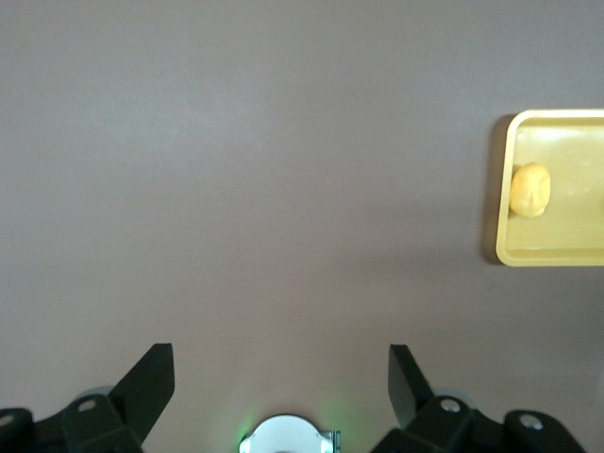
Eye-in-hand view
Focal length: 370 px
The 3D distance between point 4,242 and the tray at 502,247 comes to 88.7 centimetres.
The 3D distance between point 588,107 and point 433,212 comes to 29.9 centimetres.
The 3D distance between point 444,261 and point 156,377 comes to 60.0 centimetres.
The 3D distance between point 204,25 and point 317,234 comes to 38.7 centimetres.
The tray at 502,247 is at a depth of 62.4 centimetres.
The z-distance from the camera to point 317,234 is 64.4 centimetres.
